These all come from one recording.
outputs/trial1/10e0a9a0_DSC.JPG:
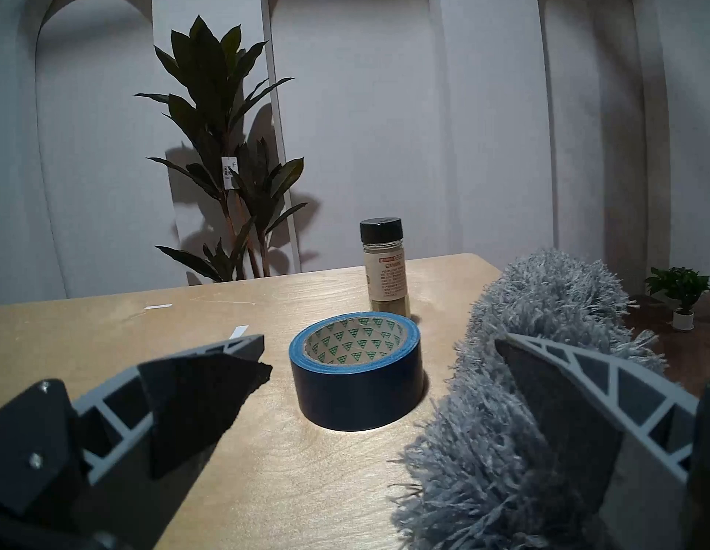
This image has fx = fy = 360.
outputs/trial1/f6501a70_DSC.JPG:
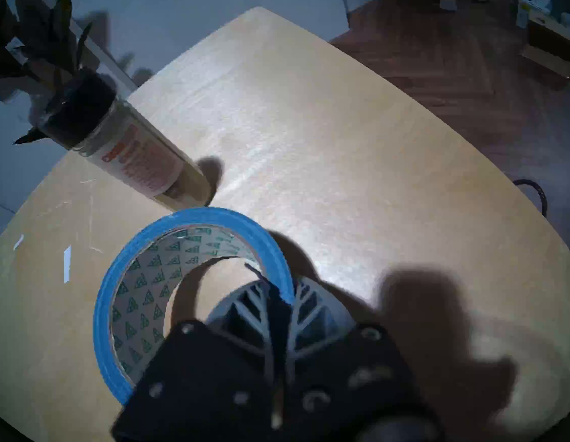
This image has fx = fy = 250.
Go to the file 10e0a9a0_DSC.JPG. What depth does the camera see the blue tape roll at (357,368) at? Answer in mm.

239 millimeters

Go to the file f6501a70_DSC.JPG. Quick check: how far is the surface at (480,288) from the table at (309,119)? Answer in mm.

161 millimeters

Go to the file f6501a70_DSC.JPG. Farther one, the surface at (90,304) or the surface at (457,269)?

The surface at (90,304)

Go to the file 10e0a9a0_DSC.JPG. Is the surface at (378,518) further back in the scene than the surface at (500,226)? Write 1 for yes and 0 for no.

0

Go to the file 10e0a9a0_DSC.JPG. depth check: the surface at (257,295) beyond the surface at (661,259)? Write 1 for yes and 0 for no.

0

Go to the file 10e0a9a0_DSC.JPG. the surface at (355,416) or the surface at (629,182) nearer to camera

The surface at (355,416)

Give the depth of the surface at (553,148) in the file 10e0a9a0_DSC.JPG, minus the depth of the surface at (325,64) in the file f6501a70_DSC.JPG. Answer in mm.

1559 millimeters

